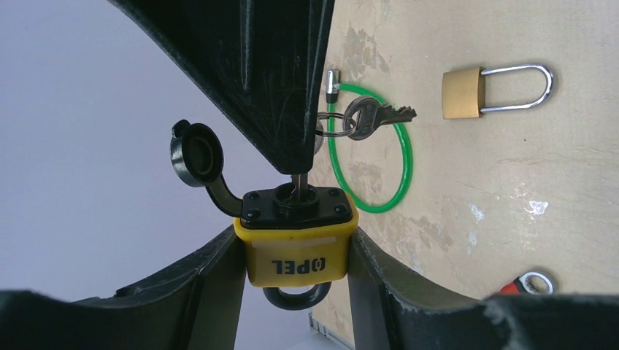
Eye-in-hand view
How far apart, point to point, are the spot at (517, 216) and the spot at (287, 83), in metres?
0.352m.
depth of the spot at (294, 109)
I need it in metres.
0.106m.
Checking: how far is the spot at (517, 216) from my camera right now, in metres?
0.351m.
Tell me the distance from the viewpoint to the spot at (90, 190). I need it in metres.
0.570m.
